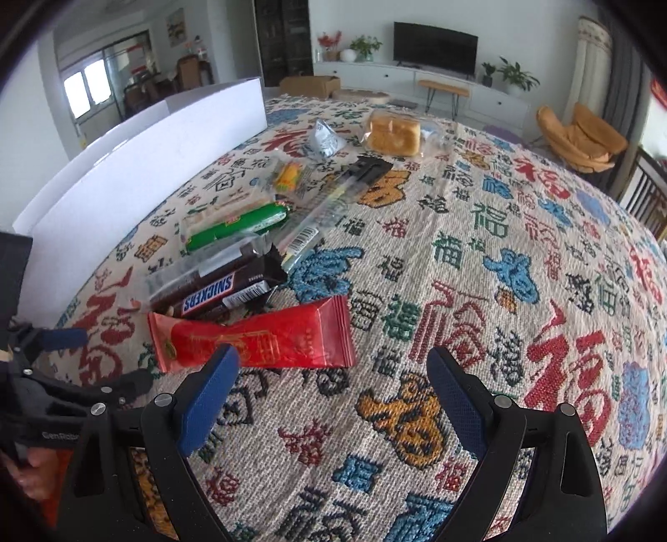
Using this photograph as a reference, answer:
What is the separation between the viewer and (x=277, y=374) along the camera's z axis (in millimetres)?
146

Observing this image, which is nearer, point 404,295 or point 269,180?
point 404,295

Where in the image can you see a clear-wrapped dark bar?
[200,269]

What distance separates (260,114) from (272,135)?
47 mm

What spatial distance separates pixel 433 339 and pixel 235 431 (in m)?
0.136

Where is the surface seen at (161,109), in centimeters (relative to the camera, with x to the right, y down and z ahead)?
(-39.1, -38.5, 40.5)

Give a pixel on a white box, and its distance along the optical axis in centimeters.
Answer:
(146,159), 22.5 centimeters

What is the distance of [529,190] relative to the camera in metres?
0.260

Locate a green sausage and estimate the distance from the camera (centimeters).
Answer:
(238, 227), 20.1 centimeters

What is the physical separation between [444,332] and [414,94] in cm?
273.8

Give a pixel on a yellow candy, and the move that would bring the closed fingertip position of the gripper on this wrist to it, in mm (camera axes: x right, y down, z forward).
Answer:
[288,175], offset (-44, -139, 118)

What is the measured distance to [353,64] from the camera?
2.050m

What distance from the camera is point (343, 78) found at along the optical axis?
7.256 feet

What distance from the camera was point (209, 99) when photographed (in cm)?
26.1

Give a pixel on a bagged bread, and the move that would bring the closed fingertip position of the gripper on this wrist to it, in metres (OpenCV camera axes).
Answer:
(394, 134), offset (0.079, -0.214, 0.151)

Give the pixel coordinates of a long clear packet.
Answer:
(325, 204)

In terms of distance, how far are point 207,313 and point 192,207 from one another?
16.4cm

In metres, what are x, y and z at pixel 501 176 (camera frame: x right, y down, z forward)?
(0.239, -0.139, 0.282)

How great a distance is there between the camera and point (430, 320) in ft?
0.537

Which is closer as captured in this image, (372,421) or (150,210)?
(372,421)

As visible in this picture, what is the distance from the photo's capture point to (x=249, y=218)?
20.7cm

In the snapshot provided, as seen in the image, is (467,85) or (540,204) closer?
(540,204)

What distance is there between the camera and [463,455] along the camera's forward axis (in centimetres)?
10.6
